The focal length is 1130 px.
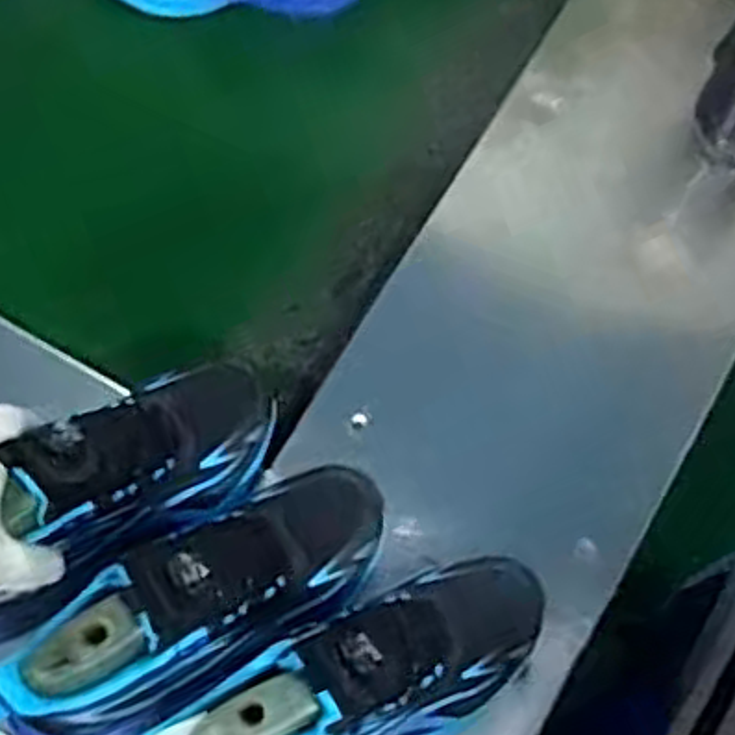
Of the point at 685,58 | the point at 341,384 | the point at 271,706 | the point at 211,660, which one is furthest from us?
the point at 685,58

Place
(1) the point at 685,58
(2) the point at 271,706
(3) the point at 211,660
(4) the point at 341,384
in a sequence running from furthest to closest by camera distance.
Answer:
(1) the point at 685,58 → (4) the point at 341,384 → (3) the point at 211,660 → (2) the point at 271,706

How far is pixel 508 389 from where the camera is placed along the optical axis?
832mm

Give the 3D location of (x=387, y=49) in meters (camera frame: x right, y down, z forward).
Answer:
(0.015, -0.255, 0.934)

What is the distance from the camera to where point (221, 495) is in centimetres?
72.9

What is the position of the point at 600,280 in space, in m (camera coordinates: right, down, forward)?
(0.190, -0.070, 0.953)

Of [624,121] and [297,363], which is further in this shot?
[624,121]

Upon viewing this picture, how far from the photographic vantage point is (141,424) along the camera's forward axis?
690mm

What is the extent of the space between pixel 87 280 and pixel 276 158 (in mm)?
180

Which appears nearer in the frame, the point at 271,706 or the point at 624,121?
the point at 271,706

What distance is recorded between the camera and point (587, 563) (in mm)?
771

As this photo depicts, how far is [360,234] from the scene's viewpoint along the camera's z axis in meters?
0.872

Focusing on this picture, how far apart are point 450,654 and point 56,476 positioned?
10.03 inches

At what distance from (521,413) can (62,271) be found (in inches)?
14.18

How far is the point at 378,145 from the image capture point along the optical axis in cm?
90.2

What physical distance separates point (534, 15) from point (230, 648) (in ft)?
1.801

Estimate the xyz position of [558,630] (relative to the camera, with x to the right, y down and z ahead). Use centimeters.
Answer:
(12.5, 17.4, 74.7)

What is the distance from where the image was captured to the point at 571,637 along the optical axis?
0.746m

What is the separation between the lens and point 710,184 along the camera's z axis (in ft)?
3.183

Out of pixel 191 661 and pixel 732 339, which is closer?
pixel 191 661

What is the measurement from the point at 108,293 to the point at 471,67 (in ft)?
1.087

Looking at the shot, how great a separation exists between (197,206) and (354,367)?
0.630 ft

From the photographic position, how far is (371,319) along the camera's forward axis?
0.837 m
